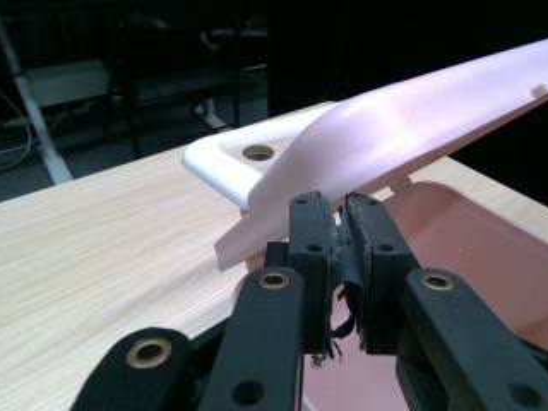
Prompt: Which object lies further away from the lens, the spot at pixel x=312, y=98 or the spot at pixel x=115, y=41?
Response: the spot at pixel x=312, y=98

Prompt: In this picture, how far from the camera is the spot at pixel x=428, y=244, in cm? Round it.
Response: 34 cm

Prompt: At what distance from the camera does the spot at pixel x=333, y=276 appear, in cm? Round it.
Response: 8 cm

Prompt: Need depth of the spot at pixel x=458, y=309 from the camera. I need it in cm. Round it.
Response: 6 cm

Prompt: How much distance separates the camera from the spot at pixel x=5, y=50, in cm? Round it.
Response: 133 cm

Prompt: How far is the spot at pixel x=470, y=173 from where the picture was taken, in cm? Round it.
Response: 55 cm

